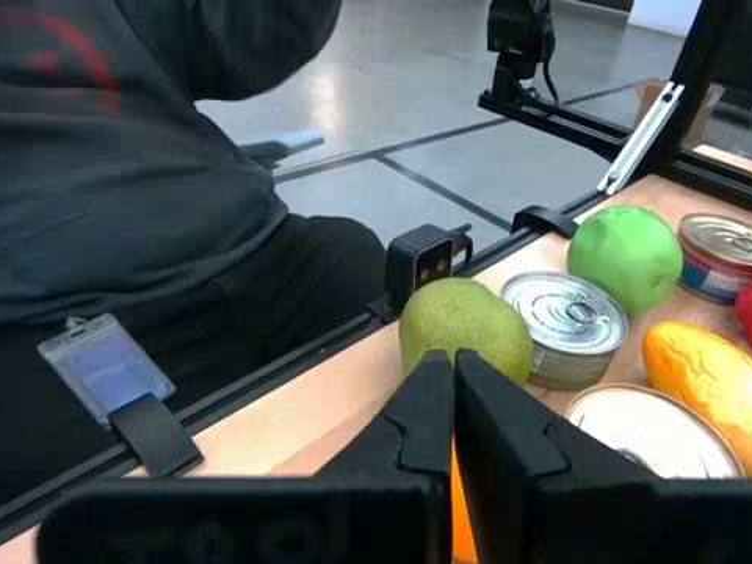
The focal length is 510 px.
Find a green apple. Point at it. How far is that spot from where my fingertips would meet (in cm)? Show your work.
Where the fingertips would meet: at (447, 370), depth ≈ 10.9 cm
Green apple: at (624, 253), depth ≈ 36.2 cm
Forward = object depth - fingertip depth = 36.2 - 10.9 = 25.3 cm
Right of the fingertips ≈ 15.1 cm
Down from the fingertips ≈ -4.1 cm
Straight-line distance = √(forward² + right² + down²) = √(25.3² + 15.1² + (-4.1)²) = 29.7 cm
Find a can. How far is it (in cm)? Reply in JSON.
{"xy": [575, 318], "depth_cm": 33.8}
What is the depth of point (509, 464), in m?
0.065
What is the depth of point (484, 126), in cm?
304.1
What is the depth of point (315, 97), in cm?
309.2
